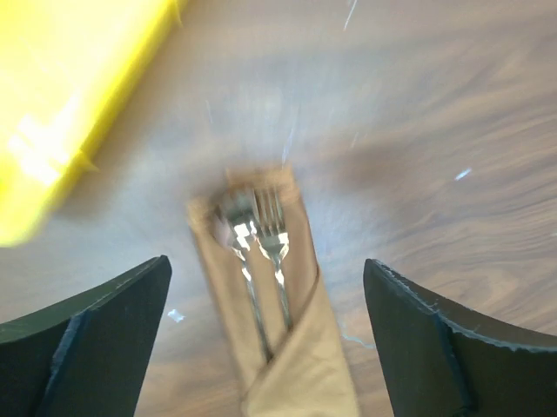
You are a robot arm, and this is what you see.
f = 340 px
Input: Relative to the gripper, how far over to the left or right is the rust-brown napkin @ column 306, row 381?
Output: Best guess: 28 millimeters to the right.
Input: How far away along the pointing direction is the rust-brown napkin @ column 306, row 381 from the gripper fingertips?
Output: 6 millimeters along the approach axis.
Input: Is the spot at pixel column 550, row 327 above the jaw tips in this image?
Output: No.
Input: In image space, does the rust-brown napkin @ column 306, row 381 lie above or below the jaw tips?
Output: The rust-brown napkin @ column 306, row 381 appears below the jaw tips in the camera image.
